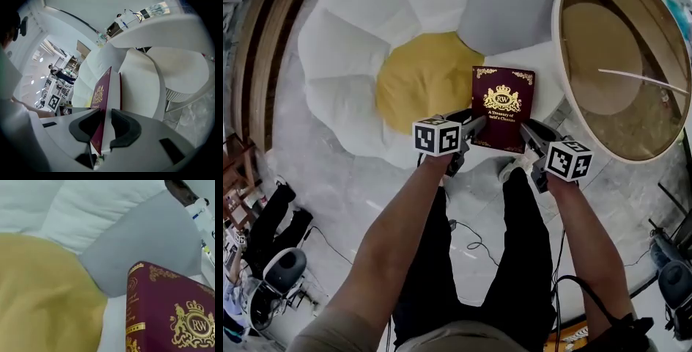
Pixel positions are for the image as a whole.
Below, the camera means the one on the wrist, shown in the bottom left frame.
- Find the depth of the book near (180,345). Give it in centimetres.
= 7.6
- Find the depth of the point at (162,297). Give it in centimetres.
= 10.7
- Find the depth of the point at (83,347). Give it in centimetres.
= 17.4
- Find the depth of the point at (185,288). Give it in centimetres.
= 11.5
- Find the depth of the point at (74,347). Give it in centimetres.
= 16.9
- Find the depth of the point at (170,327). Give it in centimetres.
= 8.7
